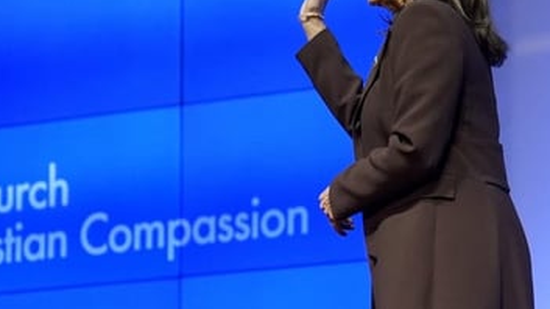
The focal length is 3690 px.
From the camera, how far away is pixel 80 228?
10502 mm

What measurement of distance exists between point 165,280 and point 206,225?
20cm

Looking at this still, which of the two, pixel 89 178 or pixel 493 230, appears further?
pixel 89 178

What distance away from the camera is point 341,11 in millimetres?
9837

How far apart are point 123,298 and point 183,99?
58 centimetres

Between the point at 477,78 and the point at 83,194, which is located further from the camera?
the point at 83,194

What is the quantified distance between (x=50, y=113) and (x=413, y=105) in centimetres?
470

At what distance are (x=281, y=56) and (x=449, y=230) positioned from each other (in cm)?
392

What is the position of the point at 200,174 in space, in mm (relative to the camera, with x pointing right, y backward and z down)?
(-206, -10187, 54)

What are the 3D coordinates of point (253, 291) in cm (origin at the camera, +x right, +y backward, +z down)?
(-6, -988, 36)

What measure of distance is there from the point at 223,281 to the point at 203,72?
2.01 ft

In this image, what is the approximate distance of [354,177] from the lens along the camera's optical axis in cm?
615

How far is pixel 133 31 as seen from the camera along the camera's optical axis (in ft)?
34.5

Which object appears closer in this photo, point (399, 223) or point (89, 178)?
point (399, 223)

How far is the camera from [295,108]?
32.4 ft

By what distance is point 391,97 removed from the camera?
625 cm

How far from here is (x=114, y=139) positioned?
1048 cm

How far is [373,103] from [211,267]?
3.75 m

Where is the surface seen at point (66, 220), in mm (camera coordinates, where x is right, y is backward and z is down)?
(-596, -10542, 189)

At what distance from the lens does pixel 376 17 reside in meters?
9.74

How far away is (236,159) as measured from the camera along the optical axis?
396 inches
